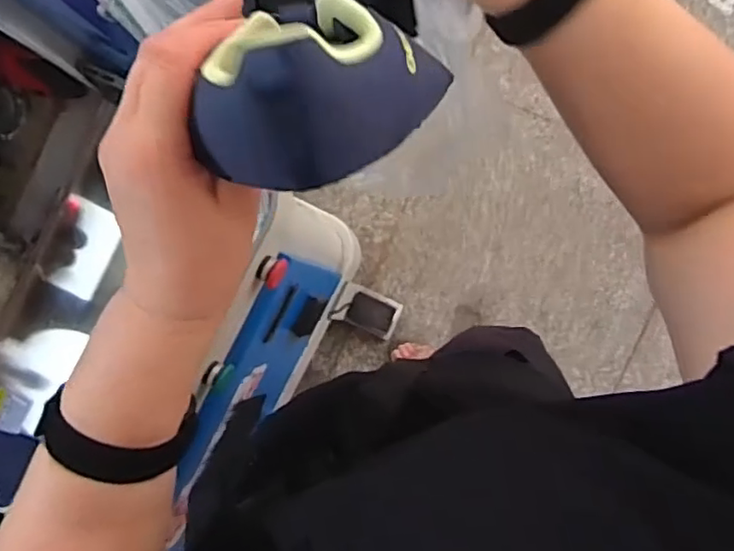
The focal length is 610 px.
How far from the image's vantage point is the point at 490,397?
1.423ft

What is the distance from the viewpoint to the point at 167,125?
261 millimetres

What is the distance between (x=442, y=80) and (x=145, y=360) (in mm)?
196

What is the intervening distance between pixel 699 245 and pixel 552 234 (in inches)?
42.59

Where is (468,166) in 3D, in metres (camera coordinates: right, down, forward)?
(0.230, -0.244, 1.403)

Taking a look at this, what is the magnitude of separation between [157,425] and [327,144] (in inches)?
6.65

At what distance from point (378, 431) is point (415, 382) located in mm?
88

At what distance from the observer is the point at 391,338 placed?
1.429 m

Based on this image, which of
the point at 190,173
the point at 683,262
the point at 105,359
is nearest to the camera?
the point at 190,173

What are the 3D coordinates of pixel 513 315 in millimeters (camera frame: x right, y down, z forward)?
(336, 92, 1408)

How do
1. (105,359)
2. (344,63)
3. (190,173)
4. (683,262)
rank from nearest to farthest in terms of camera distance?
(344,63) < (190,173) < (105,359) < (683,262)

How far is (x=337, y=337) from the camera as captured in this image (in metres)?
1.435

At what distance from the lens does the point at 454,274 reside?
142.2 cm

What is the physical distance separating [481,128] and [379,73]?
117.5 cm

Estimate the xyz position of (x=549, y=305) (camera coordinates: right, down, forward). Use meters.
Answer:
(0.417, 0.070, 1.398)

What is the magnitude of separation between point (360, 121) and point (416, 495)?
0.635ft

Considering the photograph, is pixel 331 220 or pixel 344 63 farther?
pixel 331 220

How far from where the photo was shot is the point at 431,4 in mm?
329

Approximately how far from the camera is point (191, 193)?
27.5 cm

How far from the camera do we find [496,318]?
1406 millimetres

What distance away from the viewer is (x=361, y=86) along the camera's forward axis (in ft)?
0.815

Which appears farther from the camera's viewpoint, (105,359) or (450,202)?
(450,202)
